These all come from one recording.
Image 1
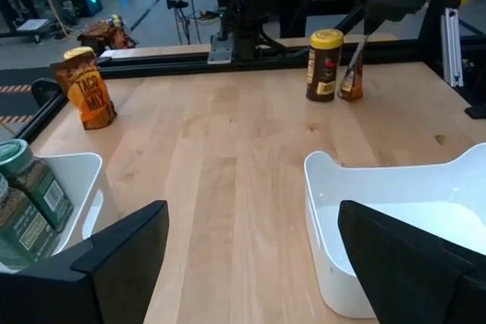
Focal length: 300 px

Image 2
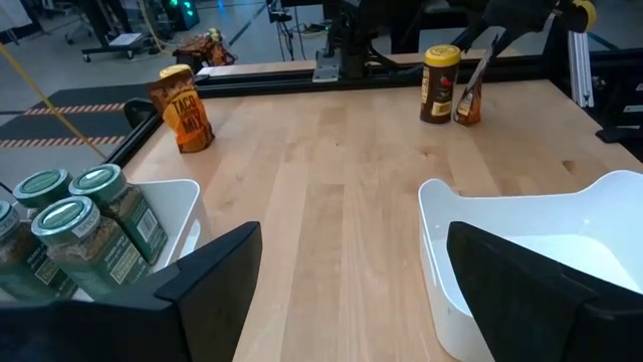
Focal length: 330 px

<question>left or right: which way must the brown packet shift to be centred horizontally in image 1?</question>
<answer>right</answer>
